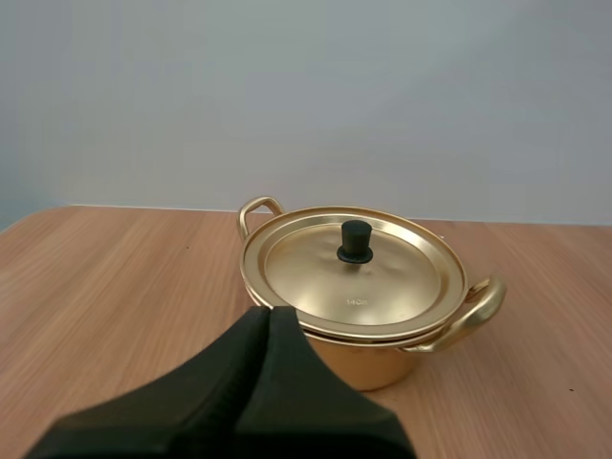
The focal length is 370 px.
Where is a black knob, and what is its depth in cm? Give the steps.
Position in the image: (356, 251)
Endpoints: (354, 220), (354, 263)
Size in the image = 263 - 220 = 43 px
Actual size: about 3.1 cm
Distance from the camera = focal length * actual size / size in the image = 370 * 3.1 / 43 = 26.7 cm
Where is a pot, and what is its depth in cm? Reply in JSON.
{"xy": [383, 298], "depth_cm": 24.3}
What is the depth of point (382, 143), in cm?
45.6
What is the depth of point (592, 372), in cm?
28.8
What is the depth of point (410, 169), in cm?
47.3
